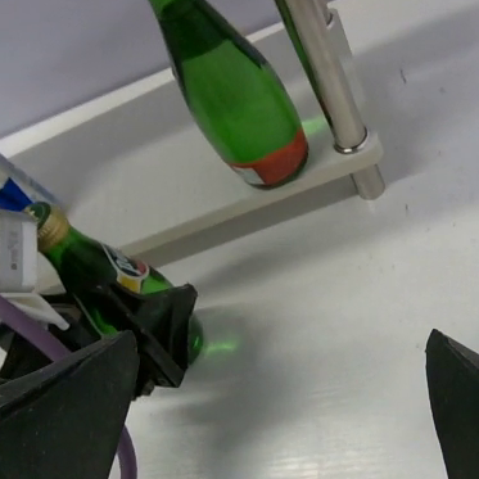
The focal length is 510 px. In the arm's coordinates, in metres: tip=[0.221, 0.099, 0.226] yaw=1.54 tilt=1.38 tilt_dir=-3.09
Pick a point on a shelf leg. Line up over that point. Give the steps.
Shelf leg: at (299, 7)
Where the gripper would land: (419, 460)
Offset right in the image ≈ -0.011 m
Offset up in the image ≈ 0.224 m
Image right, in the arm's axes = (cos(yaw), sin(yaw)) = (cos(1.54), sin(1.54)) = (0.031, 1.000)
Image up, in the arm's axes = (-sin(yaw), cos(yaw)) = (-1.000, 0.031)
Move = offset right × image right + offset up × image up = -0.011 × (0.031, 1.000) + 0.224 × (-1.000, 0.031) = (-0.224, -0.004) m
New position = tip + move = (0.221, 0.099) + (-0.224, -0.004) = (-0.003, 0.095) m
Distance to move = √((-0.224)² + (-0.004)²) = 0.224 m
Already lined up (within 0.02 m)? 0.224 ≥ 0.02, so no
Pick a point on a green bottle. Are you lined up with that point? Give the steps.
Green bottle: at (239, 103)
Where the gripper would land: (419, 460)
Offset right in the image ≈ -0.067 m
Offset up in the image ≈ 0.205 m
Image right, in the arm's axes = (cos(yaw), sin(yaw)) = (cos(1.54), sin(1.54)) = (0.031, 1.000)
Image up, in the arm's axes = (-sin(yaw), cos(yaw)) = (-1.000, 0.031)
Move = offset right × image right + offset up × image up = -0.067 × (0.031, 1.000) + 0.205 × (-1.000, 0.031) = (-0.207, -0.061) m
New position = tip + move = (0.221, 0.099) + (-0.207, -0.061) = (0.014, 0.038) m
Distance to move = √((-0.207)² + (-0.061)²) = 0.216 m
Lined up (within 0.02 m)? 0.216 ≥ 0.02, so no
